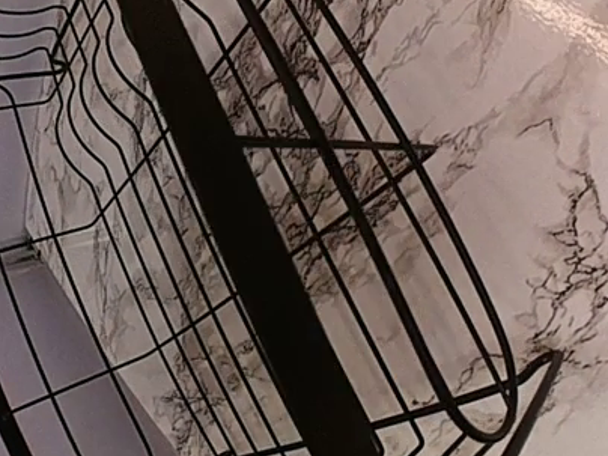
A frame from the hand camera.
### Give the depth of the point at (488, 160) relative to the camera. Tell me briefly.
Close to 21.0 cm.

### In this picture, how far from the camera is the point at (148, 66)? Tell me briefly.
Somewhere near 9.7 cm.

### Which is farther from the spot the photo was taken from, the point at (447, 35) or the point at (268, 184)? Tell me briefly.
The point at (268, 184) is more distant.

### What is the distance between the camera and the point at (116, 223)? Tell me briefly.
I'd estimate 42.0 cm.

